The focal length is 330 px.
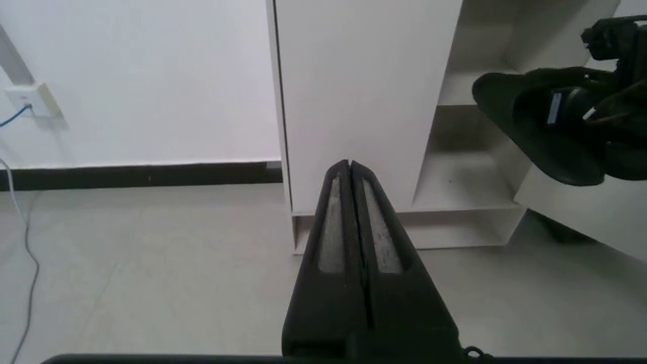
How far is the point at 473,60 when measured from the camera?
636 mm

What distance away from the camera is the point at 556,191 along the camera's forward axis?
0.540 metres

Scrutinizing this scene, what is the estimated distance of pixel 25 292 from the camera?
610 mm

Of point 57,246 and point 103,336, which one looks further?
point 57,246

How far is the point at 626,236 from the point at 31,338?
97.0cm

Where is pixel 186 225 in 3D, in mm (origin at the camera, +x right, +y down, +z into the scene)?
(-289, 88, 719)

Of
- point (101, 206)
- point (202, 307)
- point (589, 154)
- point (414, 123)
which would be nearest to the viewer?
point (589, 154)

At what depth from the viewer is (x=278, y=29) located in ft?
1.266

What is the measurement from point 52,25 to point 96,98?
137mm

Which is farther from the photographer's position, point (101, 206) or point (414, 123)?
point (101, 206)

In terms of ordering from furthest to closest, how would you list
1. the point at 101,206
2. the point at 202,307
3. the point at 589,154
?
the point at 101,206 > the point at 202,307 > the point at 589,154

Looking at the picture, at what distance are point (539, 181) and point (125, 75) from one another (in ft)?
2.568

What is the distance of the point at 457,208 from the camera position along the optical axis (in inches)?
23.35

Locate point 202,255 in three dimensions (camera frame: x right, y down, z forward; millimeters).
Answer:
(-237, 141, 669)

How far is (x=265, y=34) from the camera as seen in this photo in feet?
2.003

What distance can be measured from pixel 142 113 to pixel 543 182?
774 millimetres

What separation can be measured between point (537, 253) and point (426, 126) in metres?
0.435

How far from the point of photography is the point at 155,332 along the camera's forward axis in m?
0.559

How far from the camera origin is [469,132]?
0.735 m

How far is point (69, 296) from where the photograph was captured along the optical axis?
0.604 meters

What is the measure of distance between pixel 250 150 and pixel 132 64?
281 mm

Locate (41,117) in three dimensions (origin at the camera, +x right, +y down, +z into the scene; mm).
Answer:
(-571, -140, 678)
